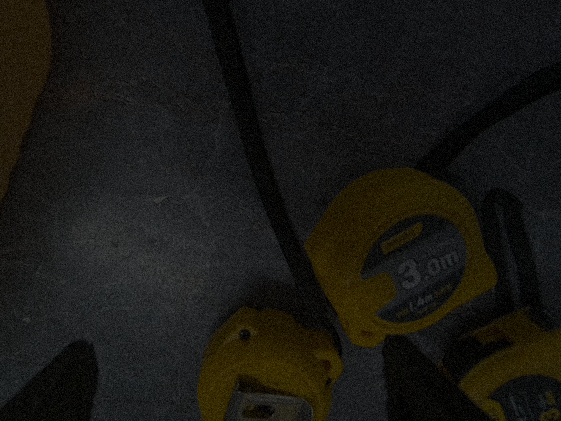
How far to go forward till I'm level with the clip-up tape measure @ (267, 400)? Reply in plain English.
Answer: 24 millimeters more.
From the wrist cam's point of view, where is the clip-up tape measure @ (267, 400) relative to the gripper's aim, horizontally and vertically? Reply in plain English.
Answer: Adjust 12 millimeters right and 53 millimeters down.
